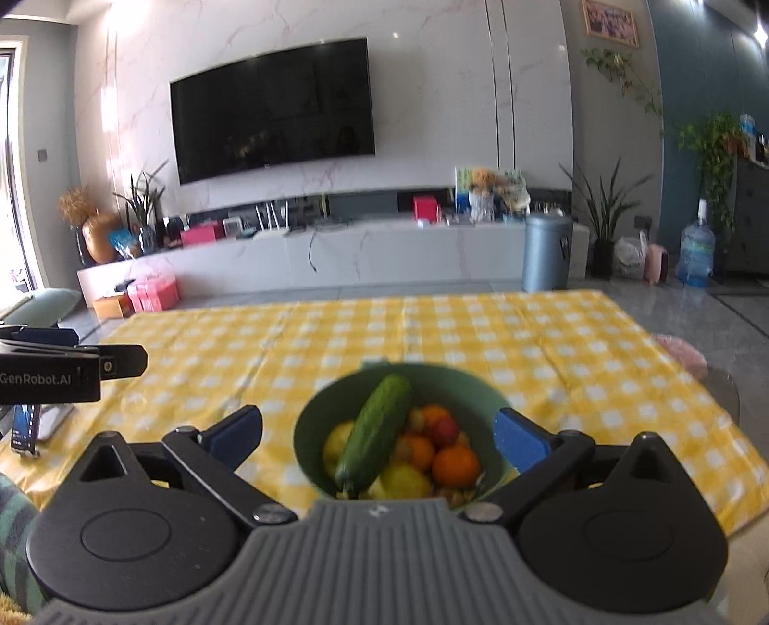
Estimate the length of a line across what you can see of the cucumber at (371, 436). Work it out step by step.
Actual size ≈ 3.8 cm
Edge pixels: (351, 427), (394, 447)
Size in pixels = √((394 − 351)² + (447 − 427)²) = 47 px
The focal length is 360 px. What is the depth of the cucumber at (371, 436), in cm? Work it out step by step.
Distance from the camera = focal length × actual size ÷ size in pixels = 360 × 3.8 ÷ 47 = 29.1 cm
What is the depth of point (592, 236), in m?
1.861
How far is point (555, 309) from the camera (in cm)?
65.0
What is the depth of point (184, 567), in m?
0.039
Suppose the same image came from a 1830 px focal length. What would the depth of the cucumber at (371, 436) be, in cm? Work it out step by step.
Distance from the camera = focal length × actual size ÷ size in pixels = 1830 × 3.8 ÷ 47 = 148.0 cm
